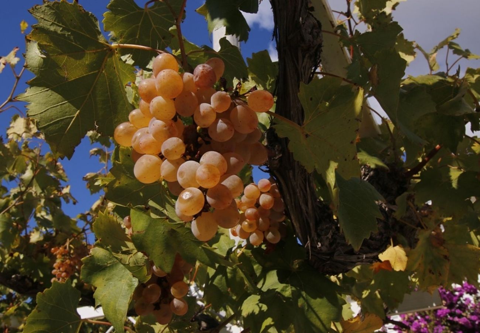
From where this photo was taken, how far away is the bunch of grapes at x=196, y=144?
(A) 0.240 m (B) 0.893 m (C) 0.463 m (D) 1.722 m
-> (C) 0.463 m
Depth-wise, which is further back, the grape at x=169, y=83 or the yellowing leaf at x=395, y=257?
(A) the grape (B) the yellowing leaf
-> (B) the yellowing leaf
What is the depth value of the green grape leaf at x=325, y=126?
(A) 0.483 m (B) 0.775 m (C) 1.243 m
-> (A) 0.483 m
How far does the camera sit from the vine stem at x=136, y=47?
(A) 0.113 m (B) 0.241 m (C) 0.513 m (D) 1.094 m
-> (C) 0.513 m
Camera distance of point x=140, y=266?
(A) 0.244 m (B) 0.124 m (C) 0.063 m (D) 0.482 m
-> (D) 0.482 m
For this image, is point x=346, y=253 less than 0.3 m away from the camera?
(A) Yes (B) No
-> (B) No
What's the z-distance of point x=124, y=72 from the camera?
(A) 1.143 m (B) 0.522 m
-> (B) 0.522 m
